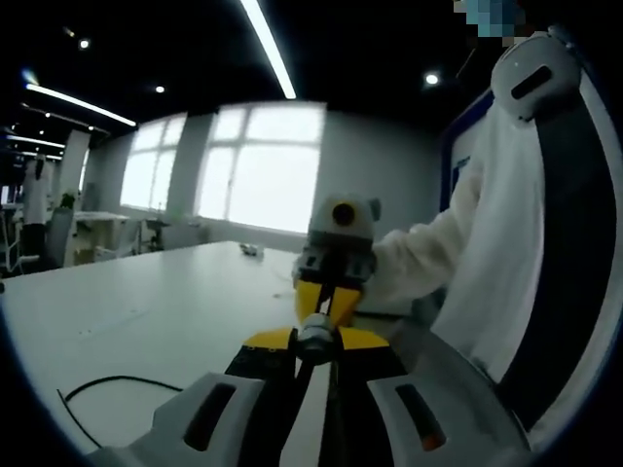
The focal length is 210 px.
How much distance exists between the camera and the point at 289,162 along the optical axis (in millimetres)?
2423

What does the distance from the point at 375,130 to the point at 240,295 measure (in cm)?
236.8

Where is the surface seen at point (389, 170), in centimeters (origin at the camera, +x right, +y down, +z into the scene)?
(90.0, -77.6, 225.9)

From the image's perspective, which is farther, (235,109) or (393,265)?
(235,109)

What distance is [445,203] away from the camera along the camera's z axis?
6.700ft

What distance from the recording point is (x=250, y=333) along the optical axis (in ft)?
1.768

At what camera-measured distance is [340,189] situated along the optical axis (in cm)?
235.0

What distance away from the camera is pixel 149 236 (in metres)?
2.409

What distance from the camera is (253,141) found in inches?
96.36

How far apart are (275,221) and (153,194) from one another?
7.516ft

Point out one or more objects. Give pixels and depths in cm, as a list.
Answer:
- gland (313, 338): 10.4 cm

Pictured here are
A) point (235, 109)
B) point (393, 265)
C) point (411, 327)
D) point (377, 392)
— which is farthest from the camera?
point (235, 109)

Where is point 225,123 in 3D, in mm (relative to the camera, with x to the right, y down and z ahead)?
(-1298, -1643, 2477)

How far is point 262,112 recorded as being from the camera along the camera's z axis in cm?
240.3

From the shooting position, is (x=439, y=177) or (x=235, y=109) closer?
(x=439, y=177)

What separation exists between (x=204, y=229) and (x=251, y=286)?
6.867 ft

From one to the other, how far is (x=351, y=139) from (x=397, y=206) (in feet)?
3.218

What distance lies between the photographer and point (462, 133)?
166.8 cm
